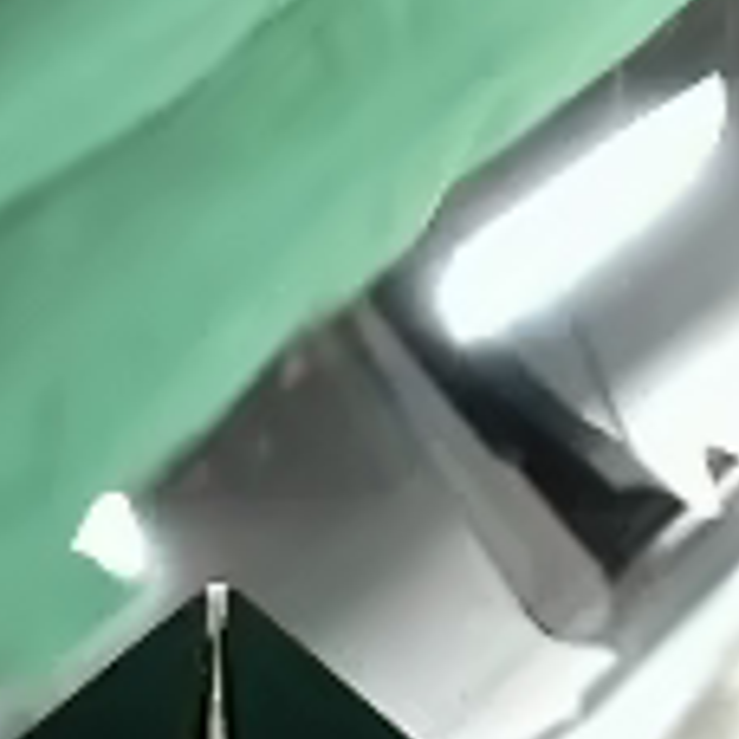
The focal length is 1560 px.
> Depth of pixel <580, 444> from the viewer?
48.5 cm
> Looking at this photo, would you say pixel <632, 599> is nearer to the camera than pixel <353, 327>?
no
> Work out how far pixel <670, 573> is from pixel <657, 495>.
4.0 cm
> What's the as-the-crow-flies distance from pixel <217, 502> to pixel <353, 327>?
5.4 cm
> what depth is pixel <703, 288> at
50.5 cm
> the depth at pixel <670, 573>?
55.9 cm
